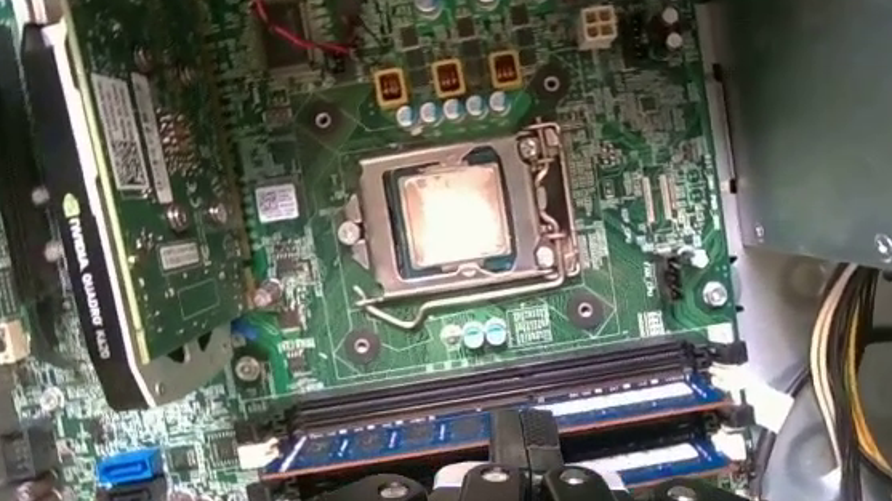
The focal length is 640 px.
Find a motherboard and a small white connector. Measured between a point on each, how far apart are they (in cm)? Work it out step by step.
Motherboard: pixel (380, 92), depth ≈ 19.9 cm
Small white connector: pixel (598, 23), depth ≈ 19.2 cm
Gap across the image ≈ 7.0 cm
Depth gap = 19.9 - 19.2 = 0.7 cm
Straight-line distance = √(gap across the image² + depth gap²) = √(7.0² + 0.7²) = 7.0 cm
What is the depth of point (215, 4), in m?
0.20
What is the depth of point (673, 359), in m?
0.21
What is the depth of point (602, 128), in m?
0.21
